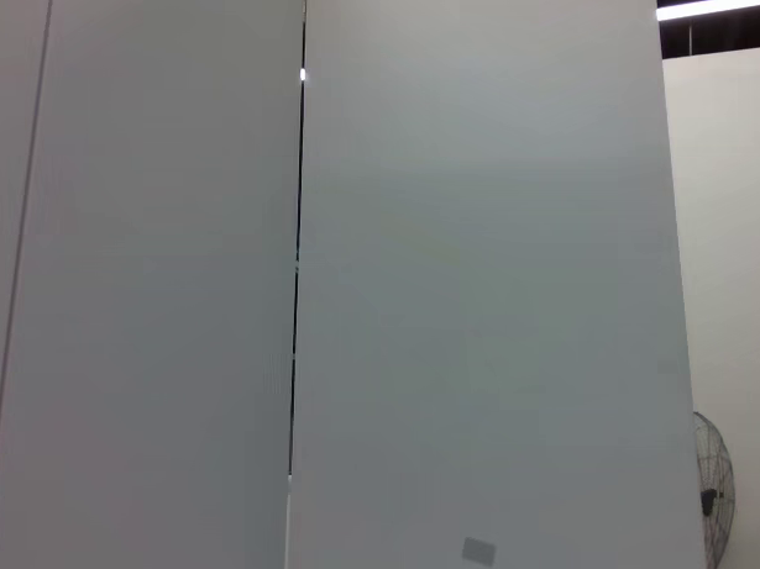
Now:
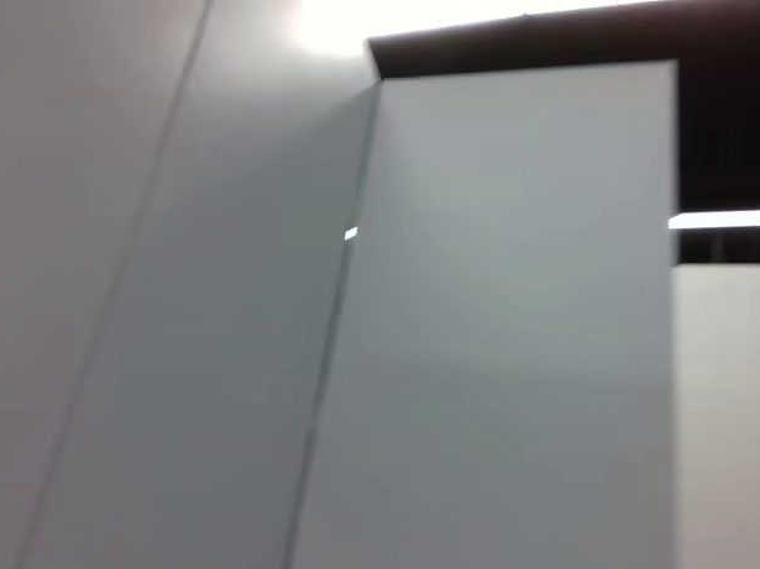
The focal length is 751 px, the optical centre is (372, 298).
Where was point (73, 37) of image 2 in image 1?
out of view
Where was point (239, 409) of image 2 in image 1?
[211, 245]
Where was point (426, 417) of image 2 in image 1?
[411, 234]
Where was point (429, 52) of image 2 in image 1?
out of view
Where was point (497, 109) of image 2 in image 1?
out of view
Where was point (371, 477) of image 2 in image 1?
[361, 301]
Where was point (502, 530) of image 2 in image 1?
[500, 334]
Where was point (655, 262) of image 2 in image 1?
[641, 32]
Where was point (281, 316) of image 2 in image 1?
[241, 143]
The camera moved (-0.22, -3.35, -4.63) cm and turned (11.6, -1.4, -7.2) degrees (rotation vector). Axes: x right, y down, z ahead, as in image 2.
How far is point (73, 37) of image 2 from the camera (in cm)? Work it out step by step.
In image 1: out of view, so can't triangulate
Depth ~ 49.9 cm
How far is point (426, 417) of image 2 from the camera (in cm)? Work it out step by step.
In image 1: (411, 234)
Lens distortion: small
With the camera's turn undone = (411, 234) rotated by (-11.6, 1.4, 7.2) degrees = (428, 393)
Parallax in y = 393 - 417 = -24 px
Pixels from centre = 393 - 298 = 95 px
Depth = (focal length * move down - pixels from centre * move ahead) / parallax = (751 * (-3.35) - 95 * (-4.63)) / (-24) = (-2515.85 - (-439.85)) / (-24) = -2076 / (-24) = 86.5 cm
